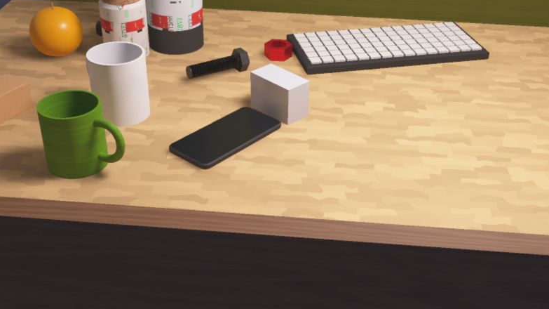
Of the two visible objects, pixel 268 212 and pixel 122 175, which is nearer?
pixel 268 212

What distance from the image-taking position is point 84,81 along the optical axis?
1.054 m

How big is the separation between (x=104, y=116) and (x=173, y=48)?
0.233m

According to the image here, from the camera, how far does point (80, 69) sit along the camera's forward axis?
3.573 feet

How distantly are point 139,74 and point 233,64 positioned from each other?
19.1 centimetres

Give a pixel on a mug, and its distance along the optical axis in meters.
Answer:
(120, 81), 0.911 meters

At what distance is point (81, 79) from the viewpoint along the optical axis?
1.061m

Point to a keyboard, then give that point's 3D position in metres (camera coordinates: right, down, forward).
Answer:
[384,48], at (0.174, -0.168, 1.132)

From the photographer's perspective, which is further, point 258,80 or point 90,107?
point 258,80

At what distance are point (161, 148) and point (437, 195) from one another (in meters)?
0.343

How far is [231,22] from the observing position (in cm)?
125.7

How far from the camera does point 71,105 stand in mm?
866

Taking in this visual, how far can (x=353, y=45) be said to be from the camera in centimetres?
113.9

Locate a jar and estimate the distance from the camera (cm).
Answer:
(123, 14), 105.7 cm

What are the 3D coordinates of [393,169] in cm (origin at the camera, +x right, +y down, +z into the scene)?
(14.5, 1.8, 86.7)

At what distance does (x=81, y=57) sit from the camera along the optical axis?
3.691ft

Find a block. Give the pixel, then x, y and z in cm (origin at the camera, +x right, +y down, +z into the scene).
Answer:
(279, 93), at (0.6, -8.0, 94.3)

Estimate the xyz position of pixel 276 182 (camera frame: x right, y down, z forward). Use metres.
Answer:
(0.002, 0.033, 0.841)

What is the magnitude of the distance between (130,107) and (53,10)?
26.7 cm

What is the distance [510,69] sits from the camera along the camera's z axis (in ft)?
3.651
